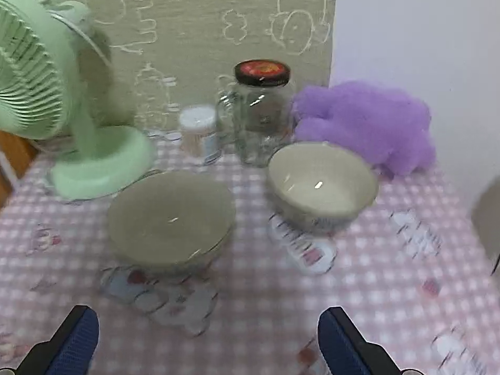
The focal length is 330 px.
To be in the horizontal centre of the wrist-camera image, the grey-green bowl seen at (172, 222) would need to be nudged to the right.
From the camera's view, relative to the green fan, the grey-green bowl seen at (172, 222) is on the right.
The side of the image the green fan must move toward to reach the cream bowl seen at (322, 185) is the right.
